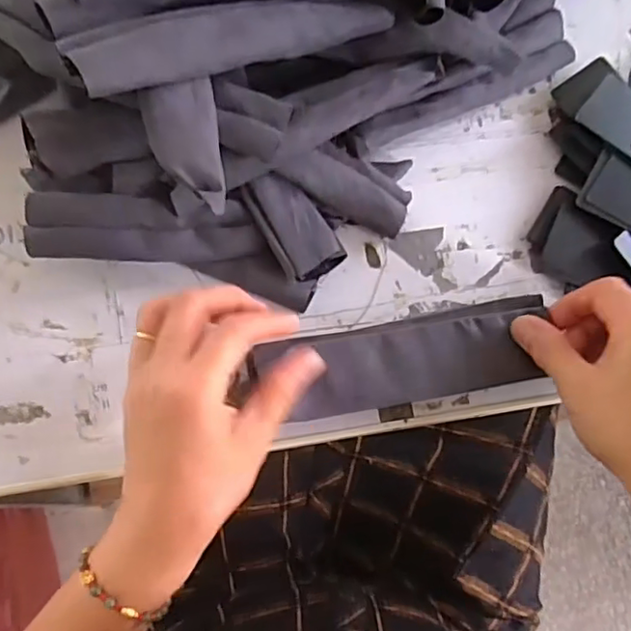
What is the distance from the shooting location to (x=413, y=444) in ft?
1.605

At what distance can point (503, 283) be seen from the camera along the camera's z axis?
40.9 cm

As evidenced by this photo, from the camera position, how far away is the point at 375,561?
51.8 cm

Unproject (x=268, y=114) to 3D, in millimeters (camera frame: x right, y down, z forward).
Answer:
(-25, -109, 366)

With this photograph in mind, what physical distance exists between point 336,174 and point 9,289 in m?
0.215

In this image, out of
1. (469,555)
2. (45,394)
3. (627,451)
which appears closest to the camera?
(627,451)

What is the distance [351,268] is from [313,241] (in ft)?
0.126

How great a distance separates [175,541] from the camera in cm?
28.7

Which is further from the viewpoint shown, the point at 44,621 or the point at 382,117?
the point at 382,117

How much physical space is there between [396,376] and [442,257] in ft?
0.321

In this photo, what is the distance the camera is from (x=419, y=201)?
0.422 m

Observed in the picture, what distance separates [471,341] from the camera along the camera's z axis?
370mm

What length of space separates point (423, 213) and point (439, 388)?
0.407 feet

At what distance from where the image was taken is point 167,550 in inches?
11.28

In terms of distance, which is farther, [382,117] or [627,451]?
[382,117]

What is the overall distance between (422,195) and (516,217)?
65mm

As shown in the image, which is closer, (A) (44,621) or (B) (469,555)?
(A) (44,621)

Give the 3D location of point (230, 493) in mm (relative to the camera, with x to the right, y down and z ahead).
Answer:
(-43, 91, 299)

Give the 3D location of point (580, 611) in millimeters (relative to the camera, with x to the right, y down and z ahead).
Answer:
(497, 550, 1042)

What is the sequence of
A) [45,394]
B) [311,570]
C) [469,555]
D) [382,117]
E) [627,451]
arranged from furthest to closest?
[311,570] → [469,555] → [382,117] → [45,394] → [627,451]

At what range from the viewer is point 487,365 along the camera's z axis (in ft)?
1.214

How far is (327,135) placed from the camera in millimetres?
385

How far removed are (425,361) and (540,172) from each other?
16.3 cm
